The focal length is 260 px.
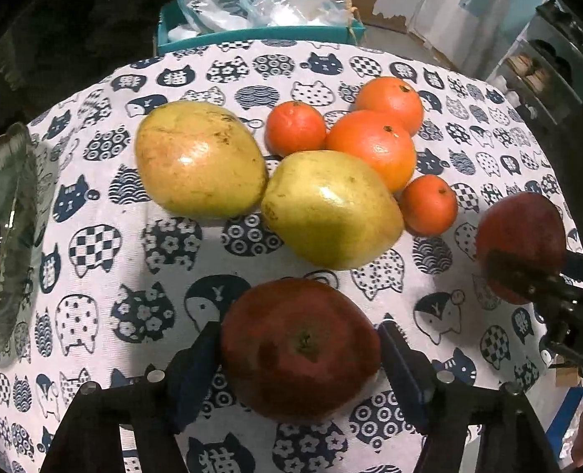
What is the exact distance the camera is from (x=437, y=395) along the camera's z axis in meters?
0.058

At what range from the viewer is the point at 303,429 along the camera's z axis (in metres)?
0.110

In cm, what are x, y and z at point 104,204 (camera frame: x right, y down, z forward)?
(-12.6, -2.4, 13.8)

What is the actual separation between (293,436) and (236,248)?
116 mm

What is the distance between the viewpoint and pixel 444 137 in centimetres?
23.4

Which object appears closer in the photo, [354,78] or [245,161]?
[245,161]

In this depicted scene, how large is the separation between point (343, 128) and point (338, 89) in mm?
107

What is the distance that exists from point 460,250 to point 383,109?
0.431ft

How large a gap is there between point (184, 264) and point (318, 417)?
0.112m

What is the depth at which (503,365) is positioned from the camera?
0.403 ft

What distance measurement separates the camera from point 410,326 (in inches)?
5.79

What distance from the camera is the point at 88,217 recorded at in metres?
0.130

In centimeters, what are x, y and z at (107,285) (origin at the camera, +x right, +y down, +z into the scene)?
(-10.7, 2.6, 11.8)

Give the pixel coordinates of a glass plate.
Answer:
(1, 234)

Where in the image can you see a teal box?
[258,31]

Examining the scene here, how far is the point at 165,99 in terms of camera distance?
187 mm

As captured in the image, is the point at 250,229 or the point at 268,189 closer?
the point at 268,189

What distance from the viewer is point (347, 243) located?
0.389ft

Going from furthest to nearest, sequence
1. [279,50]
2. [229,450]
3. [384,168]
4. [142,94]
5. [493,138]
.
[493,138] > [279,50] > [142,94] > [384,168] > [229,450]
